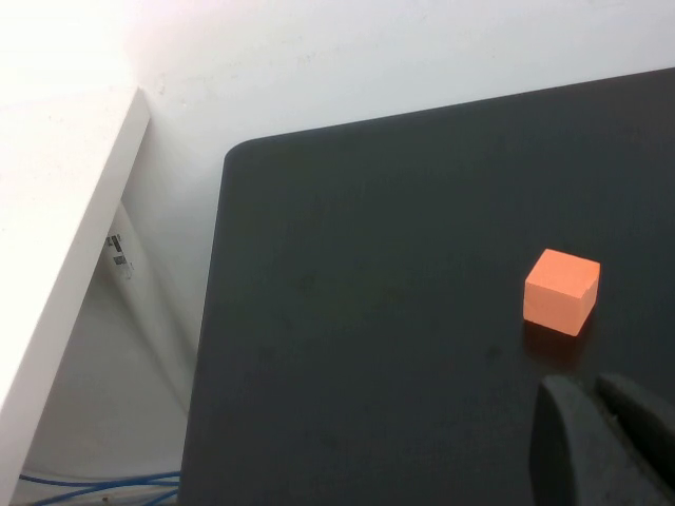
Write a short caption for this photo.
A small orange cube sits on a dark tabletop near a pale wall.
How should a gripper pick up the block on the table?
Open the fingers, line them up with two opposite side faces, and squeeze gently before lifting.
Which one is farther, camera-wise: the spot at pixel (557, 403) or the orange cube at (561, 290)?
orange cube at (561, 290)
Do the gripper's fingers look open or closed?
Closed, or nearly closed.
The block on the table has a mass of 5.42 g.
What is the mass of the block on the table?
5.42 g
